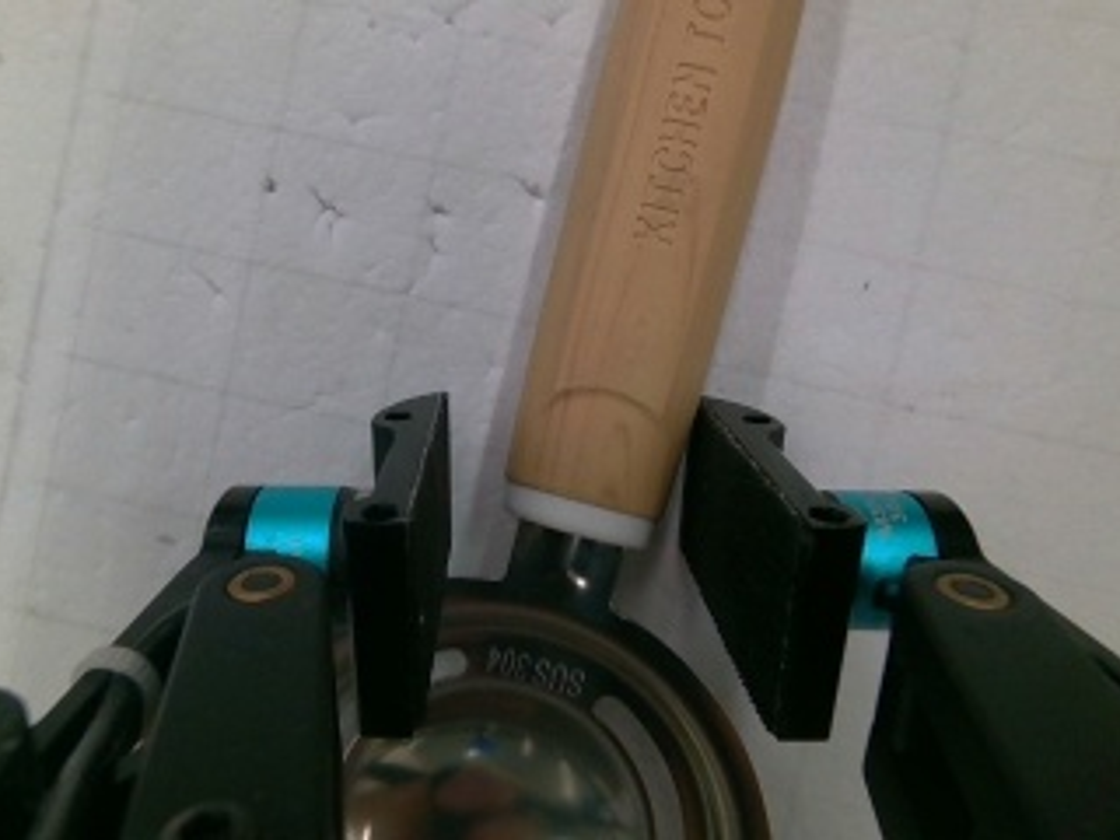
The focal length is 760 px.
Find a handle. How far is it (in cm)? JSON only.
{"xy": [649, 246], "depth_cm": 9.2}
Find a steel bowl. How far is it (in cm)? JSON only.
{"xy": [551, 750], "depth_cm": 8.7}
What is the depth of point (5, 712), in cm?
5.4
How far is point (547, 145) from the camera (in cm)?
11.0
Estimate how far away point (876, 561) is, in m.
0.072
